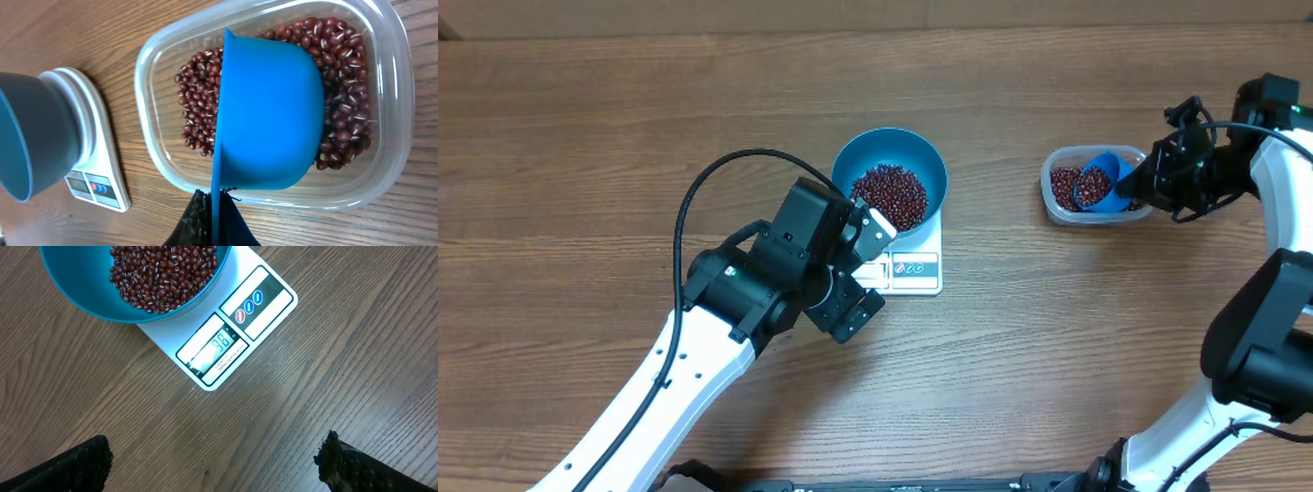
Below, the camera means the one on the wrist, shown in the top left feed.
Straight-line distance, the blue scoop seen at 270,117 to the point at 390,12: 11.3 centimeters.
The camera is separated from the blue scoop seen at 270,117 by 9.7 centimeters.
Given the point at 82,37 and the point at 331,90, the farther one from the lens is the point at 82,37.
